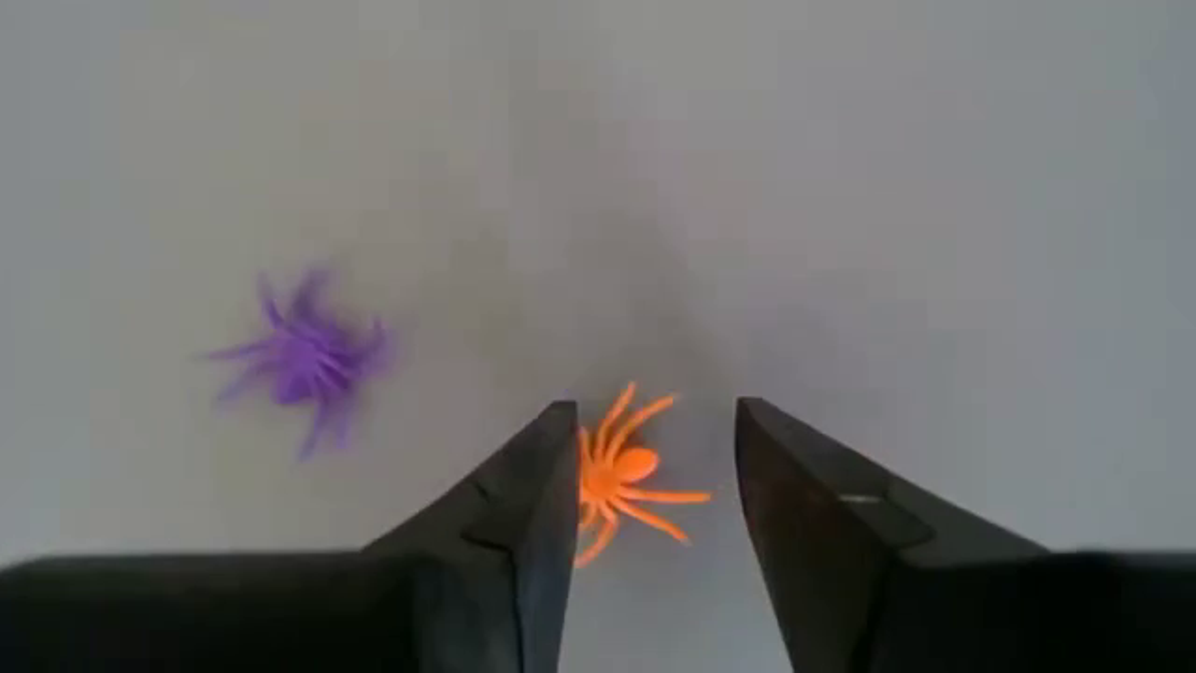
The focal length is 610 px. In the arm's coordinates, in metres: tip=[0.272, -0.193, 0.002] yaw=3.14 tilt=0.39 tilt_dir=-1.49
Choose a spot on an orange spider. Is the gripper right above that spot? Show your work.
Orange spider: at (623, 481)
Where the gripper would land: (654, 429)
Gap right in the image ≈ -0.006 m
Gap up in the image ≈ -0.010 m
Image right, in the arm's axes = (cos(yaw), sin(yaw)) = (cos(3.14), sin(3.14)) = (-1.000, 0.002)
Image up, in the arm's axes = (-sin(yaw), cos(yaw)) = (-0.002, -1.000)
Move = gap right × image right + gap up × image up = -0.006 × (-1.000, 0.002) + (-0.010) × (-0.002, -1.000) = (0.006, 0.010) m
Goal = tip + move = (0.272, -0.193) + (0.006, 0.010) = (0.278, -0.183) m
Distance to move = √(0.006² + 0.010²) = 0.012 m
Lined up (within 0.02 m)? 0.012 < 0.02, so yes
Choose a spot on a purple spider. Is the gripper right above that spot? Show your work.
Purple spider: at (305, 356)
Where the gripper would land: (654, 429)
Gap right in the image ≈ -0.067 m
Gap up in the image ≈ 0.014 m
Image right, in the arm's axes = (cos(yaw), sin(yaw)) = (cos(3.14), sin(3.14)) = (-1.000, 0.002)
Image up, in the arm's axes = (-sin(yaw), cos(yaw)) = (-0.002, -1.000)
Move = gap right × image right + gap up × image up = -0.067 × (-1.000, 0.002) + 0.014 × (-0.002, -1.000) = (0.067, -0.014) m
Goal = tip + move = (0.272, -0.193) + (0.067, -0.014) = (0.339, -0.207) m
Distance to move = √(0.067² + (-0.014)²) = 0.068 m
Lined up (within 0.02 m)? 0.068 ≥ 0.02, so no
